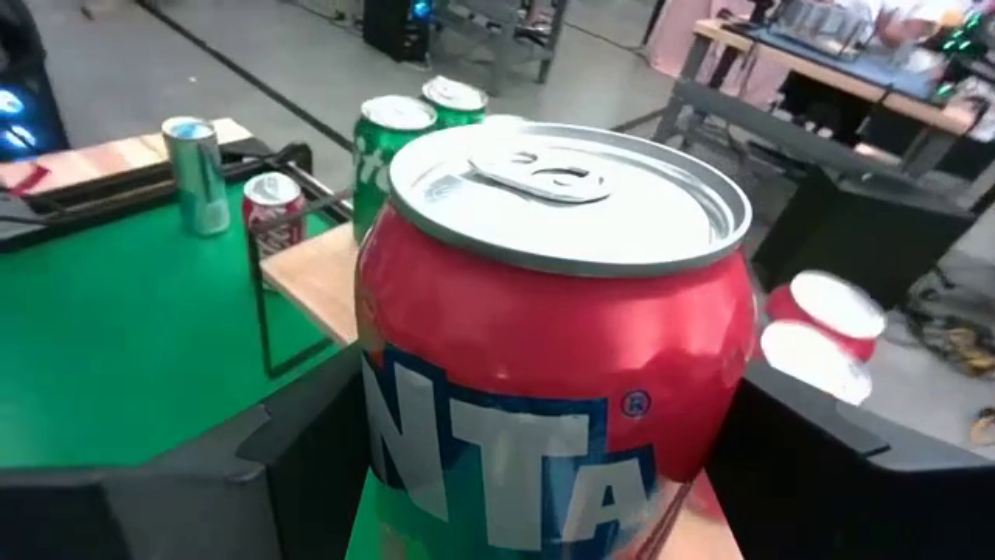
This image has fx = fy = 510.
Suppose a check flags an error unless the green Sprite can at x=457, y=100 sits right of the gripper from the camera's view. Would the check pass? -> no
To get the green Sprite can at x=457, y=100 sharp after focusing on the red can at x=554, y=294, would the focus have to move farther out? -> yes
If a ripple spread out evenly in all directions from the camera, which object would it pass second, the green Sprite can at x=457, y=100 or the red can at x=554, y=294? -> the green Sprite can
